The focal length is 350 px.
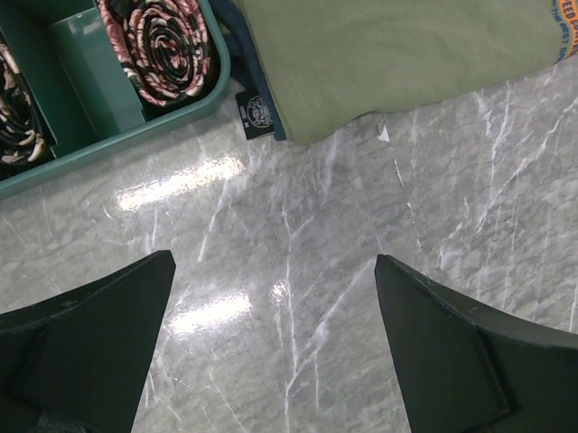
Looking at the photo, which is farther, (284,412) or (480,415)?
(284,412)

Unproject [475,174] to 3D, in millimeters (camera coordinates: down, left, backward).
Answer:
(-41, -173, -323)

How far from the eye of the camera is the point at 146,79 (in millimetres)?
234

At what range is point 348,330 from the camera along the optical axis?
0.334 m

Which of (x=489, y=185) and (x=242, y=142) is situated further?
(x=489, y=185)

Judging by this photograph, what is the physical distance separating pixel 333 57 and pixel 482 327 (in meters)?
0.262

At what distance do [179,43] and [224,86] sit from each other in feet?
0.229

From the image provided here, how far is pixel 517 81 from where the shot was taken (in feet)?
1.032

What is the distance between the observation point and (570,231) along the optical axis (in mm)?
339

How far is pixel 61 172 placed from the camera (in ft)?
0.858

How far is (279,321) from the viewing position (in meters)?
0.327

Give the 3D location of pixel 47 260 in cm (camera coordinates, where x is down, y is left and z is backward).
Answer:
(3.6, 20.7, -30.2)

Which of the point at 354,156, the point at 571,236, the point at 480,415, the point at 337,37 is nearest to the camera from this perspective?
the point at 480,415

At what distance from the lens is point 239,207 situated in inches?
12.18

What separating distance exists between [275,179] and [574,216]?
0.955 feet

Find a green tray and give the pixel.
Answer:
(109, 135)

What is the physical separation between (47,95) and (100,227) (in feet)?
0.370

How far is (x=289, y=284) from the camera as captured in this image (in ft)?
1.059
